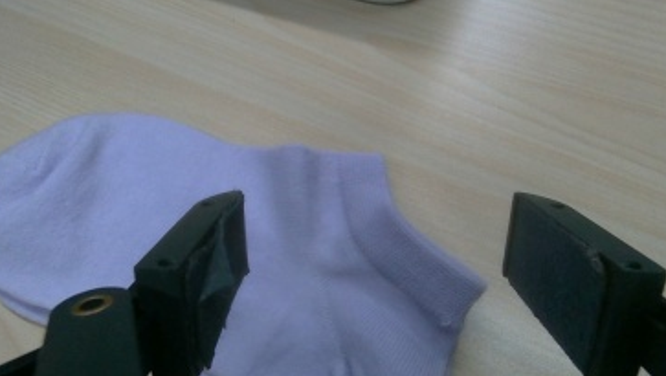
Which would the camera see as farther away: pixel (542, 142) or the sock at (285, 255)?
pixel (542, 142)
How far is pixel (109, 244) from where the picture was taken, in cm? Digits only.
15.1
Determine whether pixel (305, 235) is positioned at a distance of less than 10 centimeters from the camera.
No.
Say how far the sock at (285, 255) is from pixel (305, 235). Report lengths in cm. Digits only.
1.0
